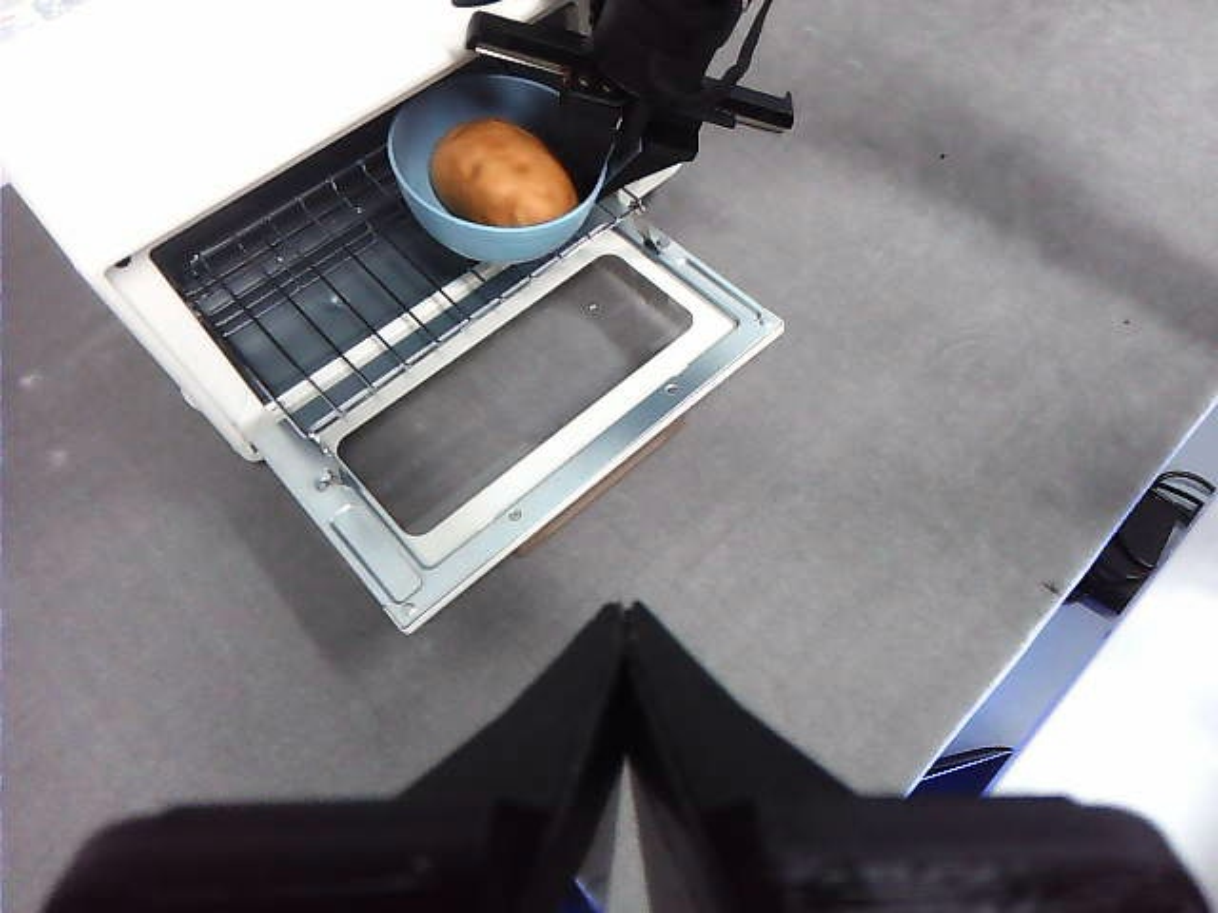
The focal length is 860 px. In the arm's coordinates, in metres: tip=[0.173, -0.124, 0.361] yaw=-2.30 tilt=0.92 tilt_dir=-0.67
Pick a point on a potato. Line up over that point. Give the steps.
Potato: pixel (497, 175)
Where the gripper would land: (681, 907)
Error right in the image: about -0.084 m
Error up in the image: about 0.345 m
Image right, in the arm's axes = (cos(yaw), sin(yaw)) = (cos(-2.30), sin(-2.30)) = (-0.666, -0.746)
Image up, in the arm's axes = (-sin(yaw), cos(yaw)) = (0.746, -0.666)
Move = error right * image right + error up * image up = -0.084 * (-0.666, -0.746) + 0.345 * (0.746, -0.666) = (0.313, -0.167) m
Target = tip + move = (0.173, -0.124) + (0.313, -0.167) = (0.486, -0.291) m
Length of the move = sqrt(0.313^2 + (-0.167)^2) = 0.355 m
Lined up before moving (within 0.02 m)? 0.355 >= 0.02, so no
